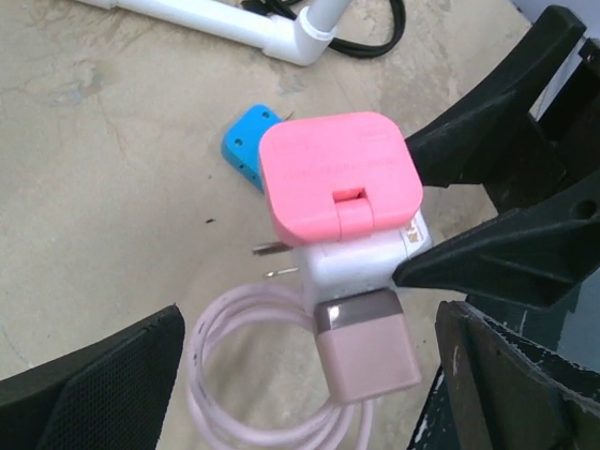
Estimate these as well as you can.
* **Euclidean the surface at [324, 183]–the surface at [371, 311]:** 6.1 centimetres
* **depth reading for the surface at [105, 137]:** 33.6 centimetres
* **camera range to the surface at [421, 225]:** 20.1 centimetres
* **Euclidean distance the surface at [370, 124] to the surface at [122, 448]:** 15.4 centimetres
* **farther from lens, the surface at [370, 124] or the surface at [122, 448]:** the surface at [370, 124]
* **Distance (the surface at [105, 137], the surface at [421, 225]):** 24.1 centimetres
